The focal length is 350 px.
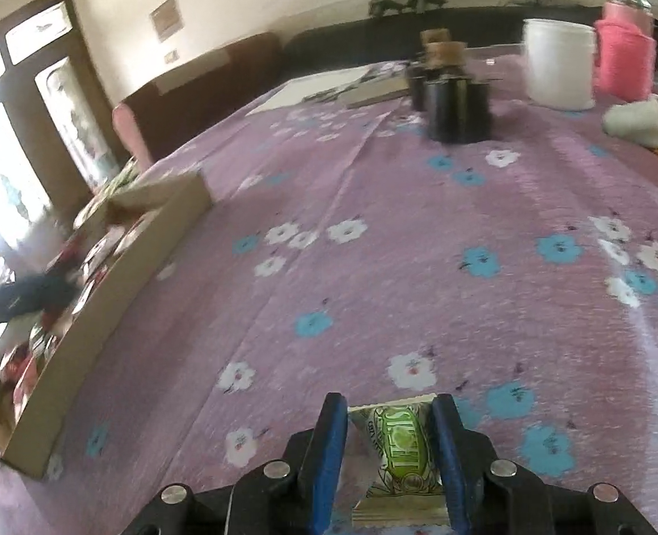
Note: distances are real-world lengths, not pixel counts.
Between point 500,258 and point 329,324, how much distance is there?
0.10m

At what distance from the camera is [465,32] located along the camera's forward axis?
1.10m

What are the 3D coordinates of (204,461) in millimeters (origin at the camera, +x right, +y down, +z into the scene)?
(-61, 85, 135)

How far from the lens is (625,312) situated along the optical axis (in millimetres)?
119

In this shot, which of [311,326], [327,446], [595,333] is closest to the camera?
[327,446]

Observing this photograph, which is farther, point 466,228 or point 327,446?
point 466,228

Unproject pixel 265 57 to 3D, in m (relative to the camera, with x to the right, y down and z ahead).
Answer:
(-0.379, -1.129, 1.619)

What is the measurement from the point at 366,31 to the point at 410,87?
1.28 m

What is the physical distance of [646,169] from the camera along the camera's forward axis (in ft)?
0.58

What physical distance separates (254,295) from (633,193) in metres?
0.26

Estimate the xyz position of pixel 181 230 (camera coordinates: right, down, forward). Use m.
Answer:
(-0.135, -0.037, 0.298)

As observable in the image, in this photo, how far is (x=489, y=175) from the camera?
22.9 cm

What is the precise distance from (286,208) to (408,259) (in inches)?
4.80

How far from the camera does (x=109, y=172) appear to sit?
9.249 feet

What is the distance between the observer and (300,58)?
59.62 inches

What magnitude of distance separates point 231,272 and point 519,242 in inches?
7.20

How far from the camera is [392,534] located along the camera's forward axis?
0.09 meters

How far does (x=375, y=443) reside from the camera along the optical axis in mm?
107

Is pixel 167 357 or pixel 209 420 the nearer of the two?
pixel 209 420

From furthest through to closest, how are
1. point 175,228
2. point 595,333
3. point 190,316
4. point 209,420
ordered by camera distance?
point 175,228, point 190,316, point 209,420, point 595,333

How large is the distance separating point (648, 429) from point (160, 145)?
5.249ft

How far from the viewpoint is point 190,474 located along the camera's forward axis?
0.13 m

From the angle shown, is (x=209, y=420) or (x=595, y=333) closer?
(x=595, y=333)
